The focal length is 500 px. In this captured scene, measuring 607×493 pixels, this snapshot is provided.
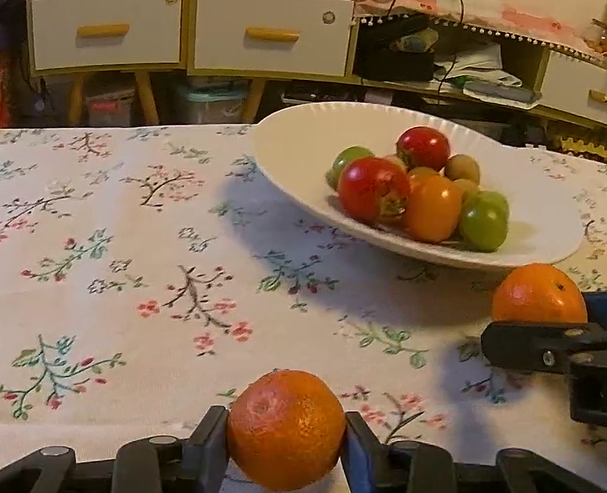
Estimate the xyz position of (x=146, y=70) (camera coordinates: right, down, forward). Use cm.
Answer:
(-37.3, -43.4, 111.1)

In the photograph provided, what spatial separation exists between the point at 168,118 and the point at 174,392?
1171 millimetres

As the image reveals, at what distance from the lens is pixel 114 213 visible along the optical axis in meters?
0.283

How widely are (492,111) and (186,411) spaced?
132.0cm

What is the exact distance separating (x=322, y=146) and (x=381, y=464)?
266 mm

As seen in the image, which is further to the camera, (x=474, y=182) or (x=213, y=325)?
(x=474, y=182)

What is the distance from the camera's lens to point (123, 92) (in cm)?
114.9

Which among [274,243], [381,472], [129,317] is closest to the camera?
[381,472]

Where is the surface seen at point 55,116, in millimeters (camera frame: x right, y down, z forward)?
(-657, -368, 1189)

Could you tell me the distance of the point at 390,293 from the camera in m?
0.253

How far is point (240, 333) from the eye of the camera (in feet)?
0.720

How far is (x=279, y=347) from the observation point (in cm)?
21.6

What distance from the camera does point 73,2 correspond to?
960mm

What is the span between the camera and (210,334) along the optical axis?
0.217 metres

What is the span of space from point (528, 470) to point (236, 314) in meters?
0.168

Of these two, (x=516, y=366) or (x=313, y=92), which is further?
(x=313, y=92)

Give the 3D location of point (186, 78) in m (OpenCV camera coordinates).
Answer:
(-0.284, -0.423, 1.166)

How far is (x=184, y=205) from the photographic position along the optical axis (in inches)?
11.83

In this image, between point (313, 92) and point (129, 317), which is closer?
point (129, 317)

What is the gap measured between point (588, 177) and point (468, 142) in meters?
0.178

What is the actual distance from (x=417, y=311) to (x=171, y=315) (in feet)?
0.397

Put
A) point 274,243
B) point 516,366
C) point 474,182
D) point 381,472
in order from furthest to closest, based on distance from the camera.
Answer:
point 474,182 > point 274,243 > point 516,366 > point 381,472

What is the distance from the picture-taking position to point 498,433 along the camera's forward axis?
18.5cm
